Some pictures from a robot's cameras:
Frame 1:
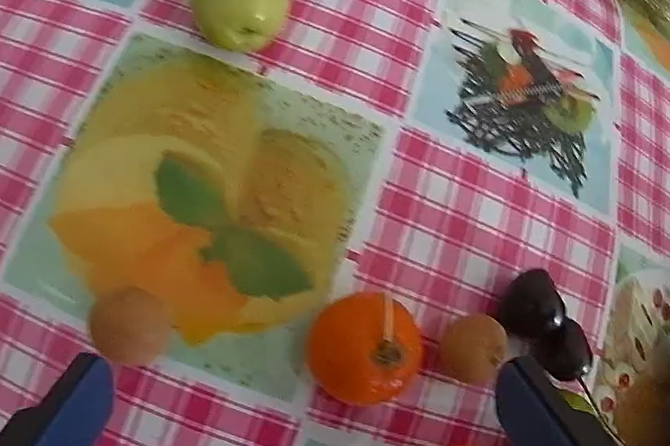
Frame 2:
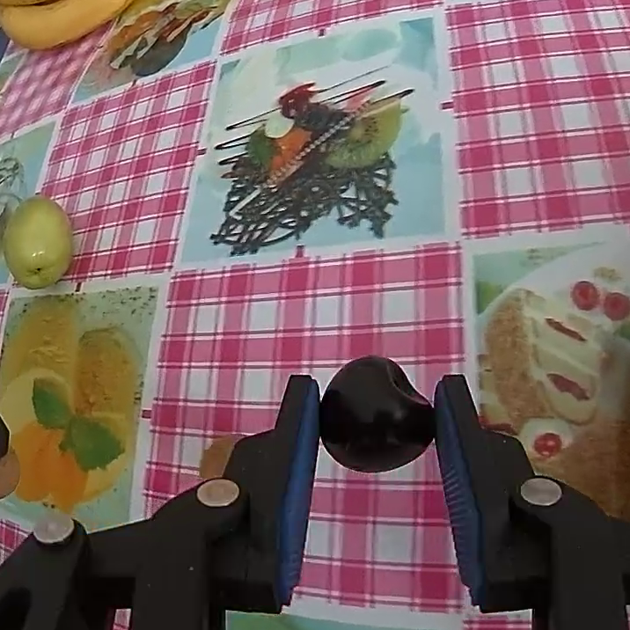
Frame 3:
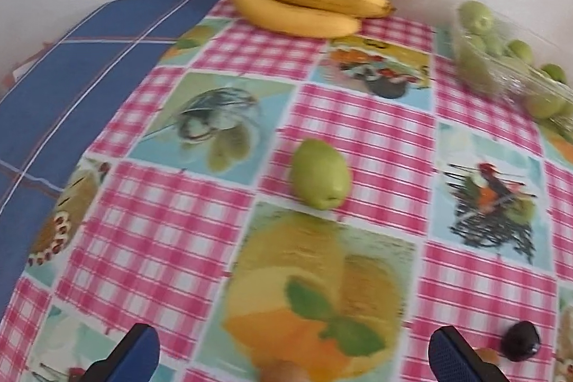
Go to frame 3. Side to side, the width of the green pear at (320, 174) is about 4.3 centimeters.
